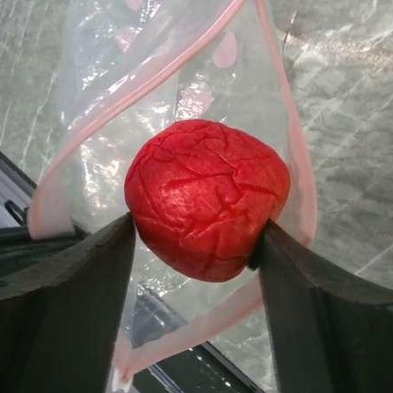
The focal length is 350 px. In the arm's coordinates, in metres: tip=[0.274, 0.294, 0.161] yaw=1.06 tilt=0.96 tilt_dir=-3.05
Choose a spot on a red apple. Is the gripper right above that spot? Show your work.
Red apple: at (207, 199)
Going straight down, the gripper lands at: (194, 224)
Error right in the picture ≈ 0.021 m
Error up in the picture ≈ 0.016 m
Picture right, in the arm's axes = (cos(yaw), sin(yaw)) = (cos(1.06), sin(1.06)) = (0.489, 0.872)
Picture up, in the arm's axes = (-sin(yaw), cos(yaw)) = (-0.872, 0.489)
Move = error right × picture right + error up × picture up = 0.021 × (0.489, 0.872) + 0.016 × (-0.872, 0.489) = (-0.004, 0.026) m
New position = tip + move = (0.274, 0.294) + (-0.004, 0.026) = (0.270, 0.320) m
Length of the move = √((-0.004)² + 0.026²) = 0.026 m
Lined up (within 0.02 m)? 0.026 ≥ 0.02, so no
